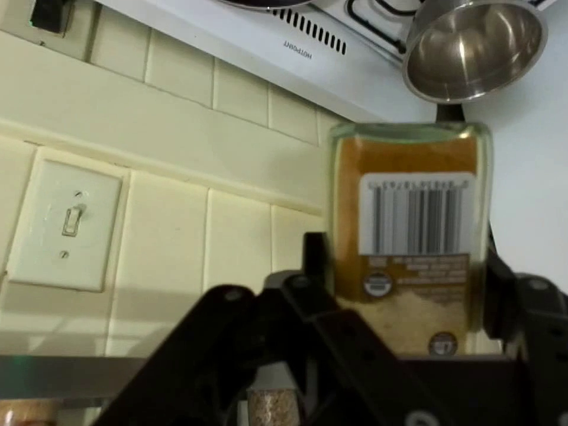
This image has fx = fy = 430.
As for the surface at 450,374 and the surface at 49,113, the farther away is the surface at 49,113.
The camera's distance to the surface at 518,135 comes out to 64.1 cm.
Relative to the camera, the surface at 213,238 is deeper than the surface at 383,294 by 33.8 cm.
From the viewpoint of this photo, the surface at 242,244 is 49.6 cm away.
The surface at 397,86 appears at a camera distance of 69.3 cm.
